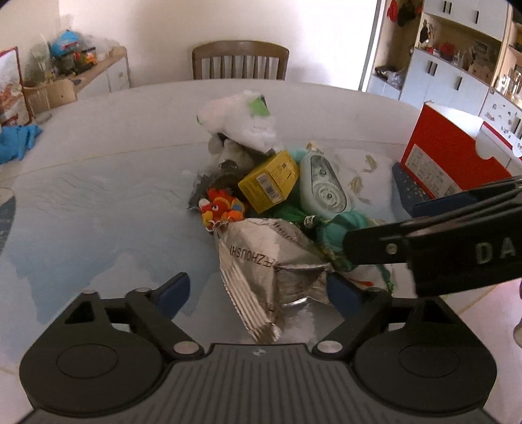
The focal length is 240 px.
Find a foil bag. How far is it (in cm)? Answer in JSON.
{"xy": [271, 271], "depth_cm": 13.0}
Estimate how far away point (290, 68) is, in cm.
112.5
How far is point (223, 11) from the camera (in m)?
0.831
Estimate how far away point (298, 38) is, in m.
0.997
